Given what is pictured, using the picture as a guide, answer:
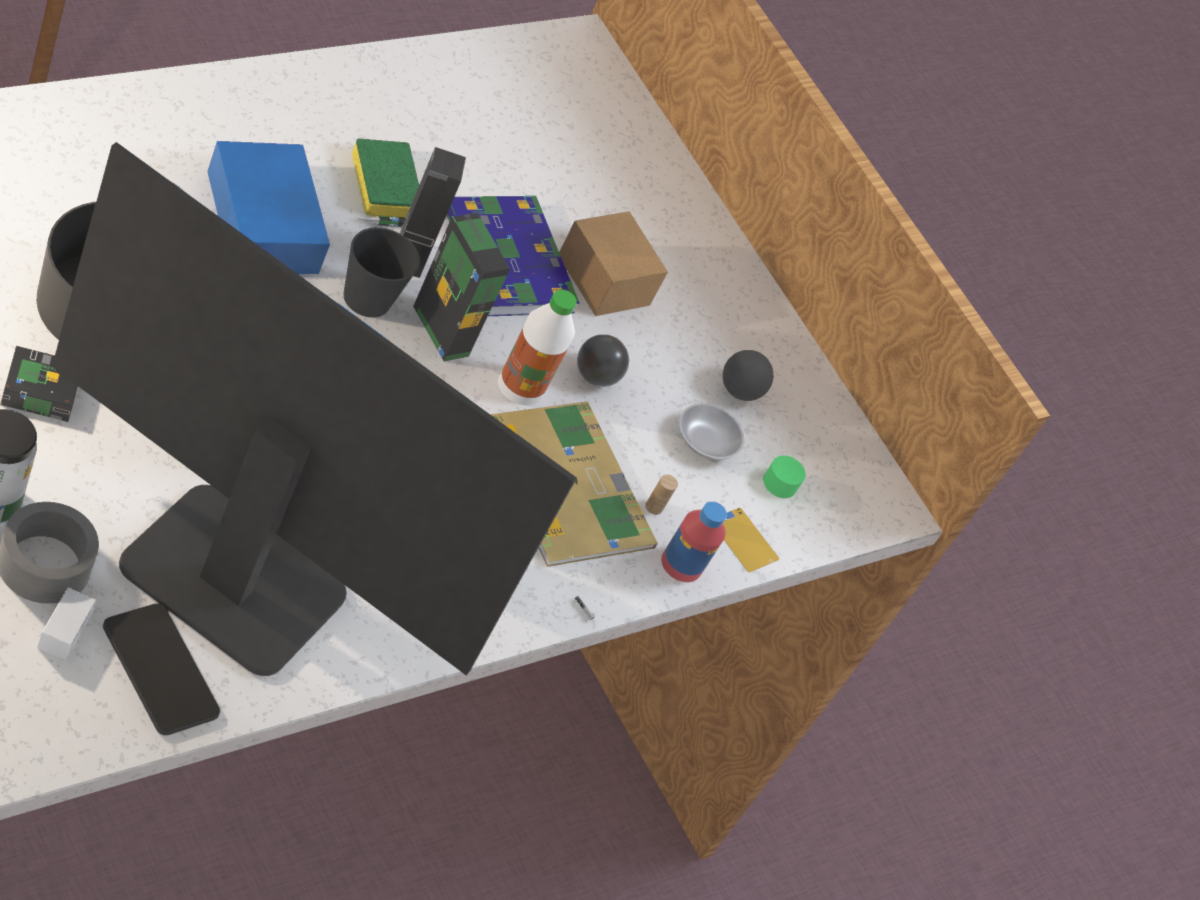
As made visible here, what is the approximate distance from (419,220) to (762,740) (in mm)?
1014

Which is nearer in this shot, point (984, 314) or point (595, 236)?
point (595, 236)

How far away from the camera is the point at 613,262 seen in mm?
3132

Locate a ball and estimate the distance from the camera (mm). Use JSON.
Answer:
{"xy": [603, 360], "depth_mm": 3036}

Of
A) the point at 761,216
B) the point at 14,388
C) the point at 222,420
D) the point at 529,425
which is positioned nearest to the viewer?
the point at 222,420

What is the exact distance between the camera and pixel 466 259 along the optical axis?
2926mm

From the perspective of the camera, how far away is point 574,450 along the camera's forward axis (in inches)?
117.71

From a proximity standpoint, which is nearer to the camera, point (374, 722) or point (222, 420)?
point (222, 420)

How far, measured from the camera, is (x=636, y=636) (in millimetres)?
3794

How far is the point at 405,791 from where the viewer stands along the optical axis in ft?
12.020

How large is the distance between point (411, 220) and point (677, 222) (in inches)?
18.12

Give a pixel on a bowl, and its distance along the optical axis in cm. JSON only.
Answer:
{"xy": [711, 431], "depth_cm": 310.0}

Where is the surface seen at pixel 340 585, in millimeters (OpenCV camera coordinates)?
(-294, 154, 2745)

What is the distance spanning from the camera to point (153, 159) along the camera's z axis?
3.064 m

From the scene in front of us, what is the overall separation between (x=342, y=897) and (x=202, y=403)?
119.2 centimetres

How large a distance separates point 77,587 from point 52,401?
9.69 inches

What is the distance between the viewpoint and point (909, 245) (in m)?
3.078

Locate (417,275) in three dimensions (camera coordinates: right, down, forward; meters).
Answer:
(-0.233, -0.223, 3.091)

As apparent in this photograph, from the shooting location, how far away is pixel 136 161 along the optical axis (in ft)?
7.850
